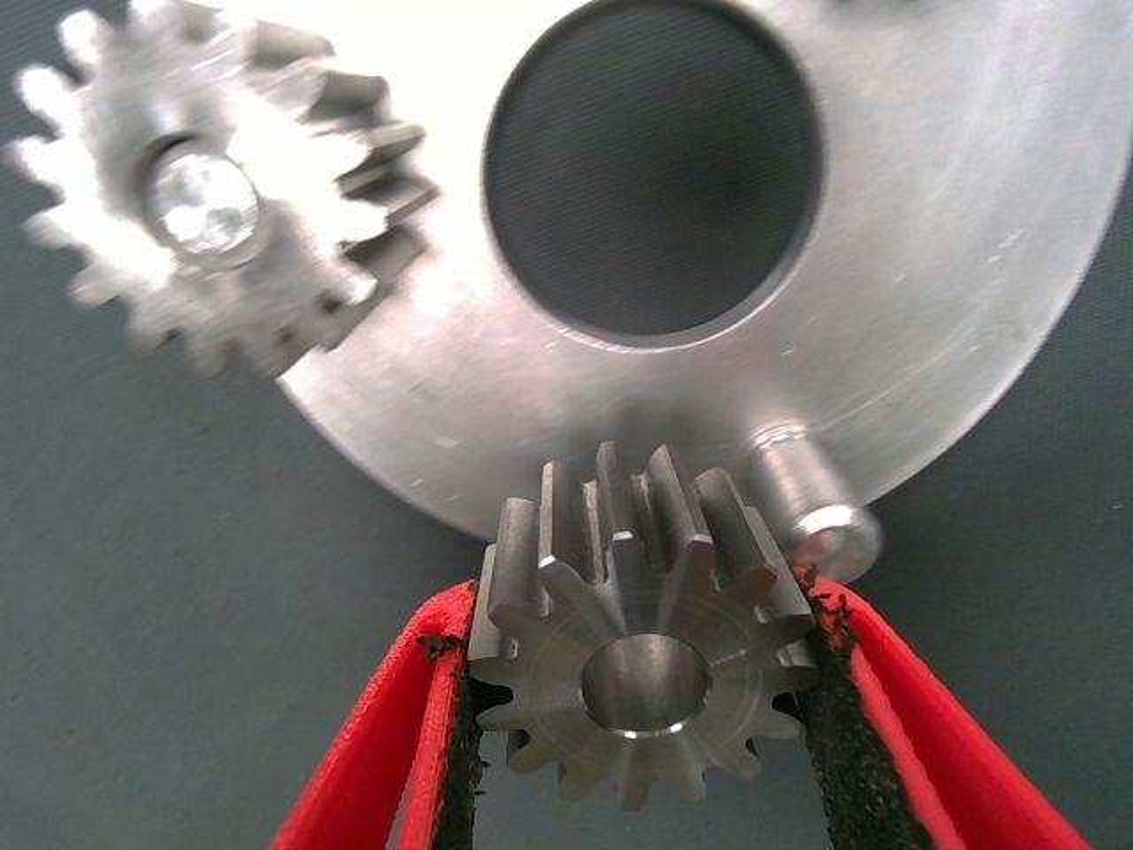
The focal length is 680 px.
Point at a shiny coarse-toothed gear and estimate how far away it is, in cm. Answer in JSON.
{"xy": [643, 611], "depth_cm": 7.6}
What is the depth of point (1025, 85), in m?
0.10
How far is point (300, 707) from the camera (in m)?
0.16
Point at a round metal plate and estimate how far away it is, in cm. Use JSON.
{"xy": [978, 115], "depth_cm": 9.9}
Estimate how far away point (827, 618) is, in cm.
7.8
